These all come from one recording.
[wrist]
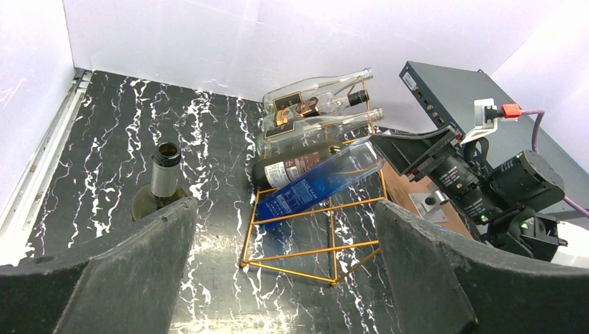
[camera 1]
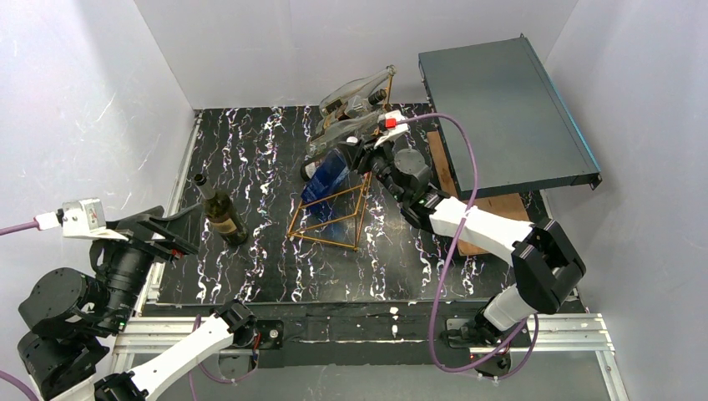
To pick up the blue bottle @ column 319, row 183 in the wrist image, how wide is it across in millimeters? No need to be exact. 59
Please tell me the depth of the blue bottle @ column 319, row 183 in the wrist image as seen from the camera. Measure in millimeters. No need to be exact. 541
